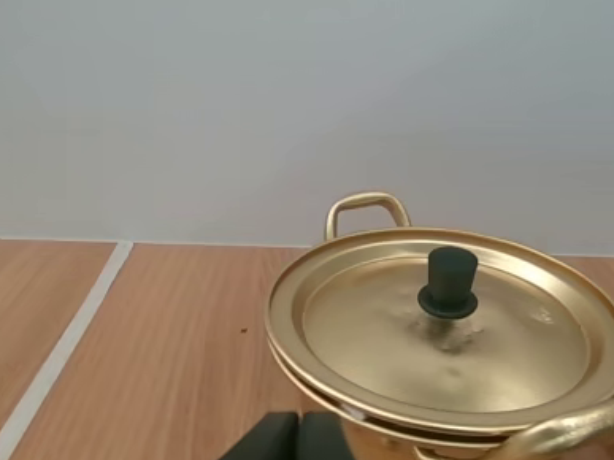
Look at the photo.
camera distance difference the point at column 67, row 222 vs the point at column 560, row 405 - 28.2 centimeters
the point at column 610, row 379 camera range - 23.6 centimeters
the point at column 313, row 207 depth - 48.8 centimeters
